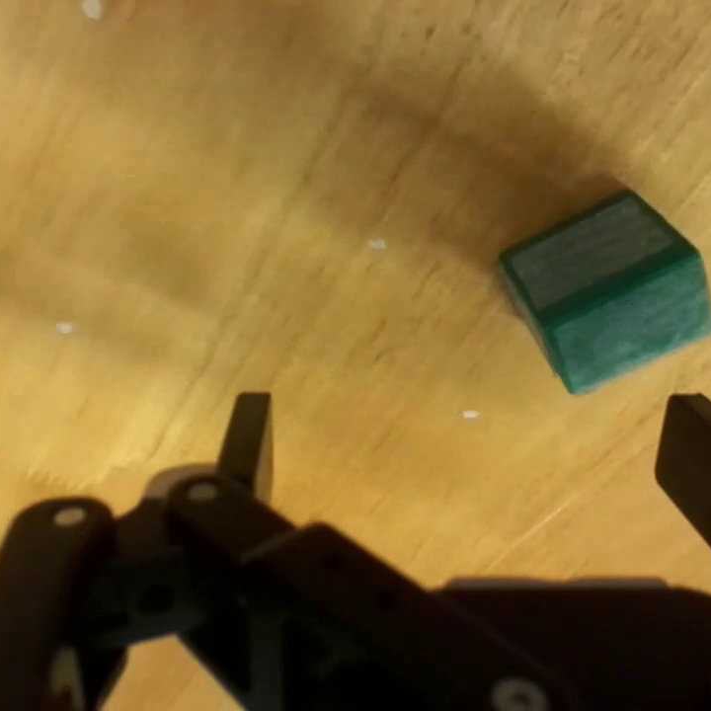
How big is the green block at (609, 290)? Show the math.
Physical size ≈ 4.1 cm
Opposite edges: (532, 330), (695, 248)
Size in the image = √((695 − 532)² + (330 − 248)²) = 182 px
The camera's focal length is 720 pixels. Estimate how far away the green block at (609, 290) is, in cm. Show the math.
Distance from the camera = focal length × physical size ÷ size in the image = 720 × 4.1 ÷ 182 = 16.2 cm
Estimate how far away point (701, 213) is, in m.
0.20
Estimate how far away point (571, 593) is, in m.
0.09
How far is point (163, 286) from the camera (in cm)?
19.6
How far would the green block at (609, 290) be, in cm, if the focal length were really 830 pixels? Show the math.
Distance from the camera = focal length × physical size ÷ size in the image = 830 × 4.1 ÷ 182 = 18.7 cm
